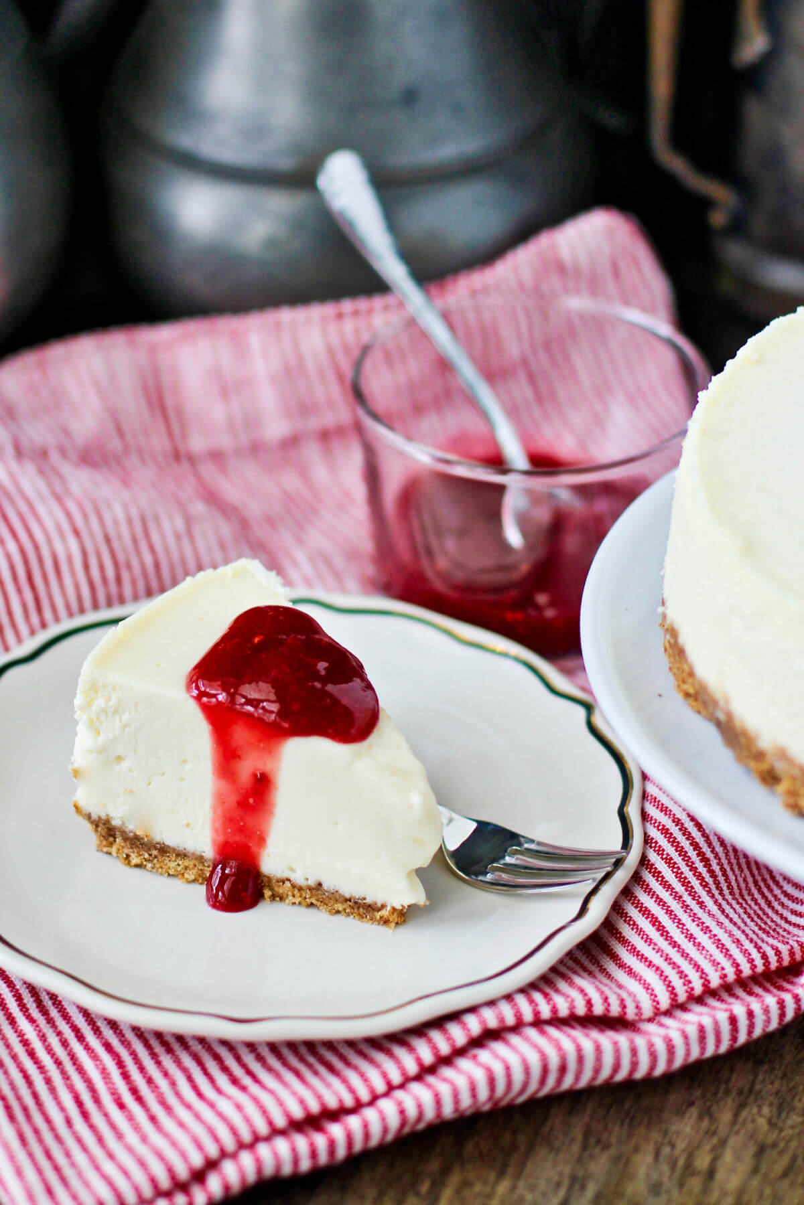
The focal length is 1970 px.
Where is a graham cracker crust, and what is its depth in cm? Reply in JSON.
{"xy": [202, 869], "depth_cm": 44.1}
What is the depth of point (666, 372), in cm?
59.2
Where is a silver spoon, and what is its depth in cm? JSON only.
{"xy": [399, 277], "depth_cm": 56.2}
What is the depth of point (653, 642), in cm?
43.2
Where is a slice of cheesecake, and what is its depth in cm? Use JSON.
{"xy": [250, 756], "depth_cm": 42.6}
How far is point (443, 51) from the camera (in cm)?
56.7
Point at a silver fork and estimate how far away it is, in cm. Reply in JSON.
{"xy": [516, 857], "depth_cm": 42.8}
